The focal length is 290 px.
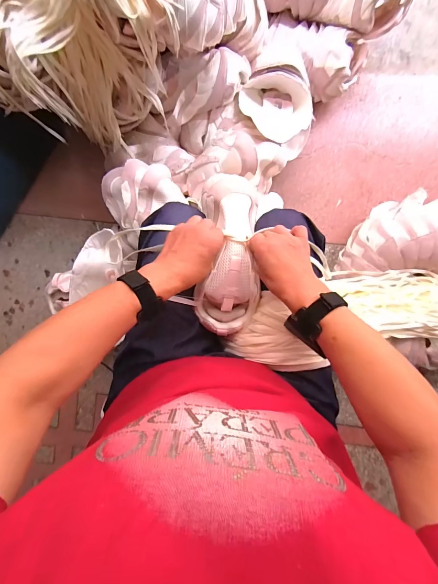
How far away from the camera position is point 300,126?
70.9 cm

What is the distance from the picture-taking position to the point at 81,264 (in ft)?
1.829

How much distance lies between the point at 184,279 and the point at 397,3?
88.4 centimetres

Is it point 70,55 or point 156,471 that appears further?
point 70,55

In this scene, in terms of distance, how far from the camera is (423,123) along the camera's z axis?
0.843 m

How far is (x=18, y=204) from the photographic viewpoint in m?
0.901

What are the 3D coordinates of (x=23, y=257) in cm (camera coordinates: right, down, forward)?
(-61.9, -11.1, 92.0)

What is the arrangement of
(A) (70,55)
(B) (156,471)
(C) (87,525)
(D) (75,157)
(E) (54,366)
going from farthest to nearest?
(D) (75,157), (A) (70,55), (E) (54,366), (B) (156,471), (C) (87,525)

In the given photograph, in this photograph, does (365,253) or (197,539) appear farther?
(365,253)

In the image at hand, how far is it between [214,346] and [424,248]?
57.1cm

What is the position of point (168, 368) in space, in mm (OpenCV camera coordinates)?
(-70, 105, 407)

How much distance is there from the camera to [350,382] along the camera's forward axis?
30.1 centimetres

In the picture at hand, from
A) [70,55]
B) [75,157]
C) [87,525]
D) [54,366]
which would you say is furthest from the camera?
[75,157]

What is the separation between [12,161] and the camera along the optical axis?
81.1 cm

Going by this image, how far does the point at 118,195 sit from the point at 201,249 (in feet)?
1.405

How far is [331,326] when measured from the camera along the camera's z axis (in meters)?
0.320

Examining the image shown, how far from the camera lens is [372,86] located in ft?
2.780

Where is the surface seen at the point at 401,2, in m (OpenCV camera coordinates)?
(0.435, -0.694, 0.684)

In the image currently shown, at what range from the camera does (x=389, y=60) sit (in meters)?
0.856

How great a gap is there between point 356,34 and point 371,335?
0.832 meters

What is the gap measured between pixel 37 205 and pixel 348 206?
3.109 feet

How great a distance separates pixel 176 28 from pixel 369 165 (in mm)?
643

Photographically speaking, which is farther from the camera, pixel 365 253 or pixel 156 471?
pixel 365 253
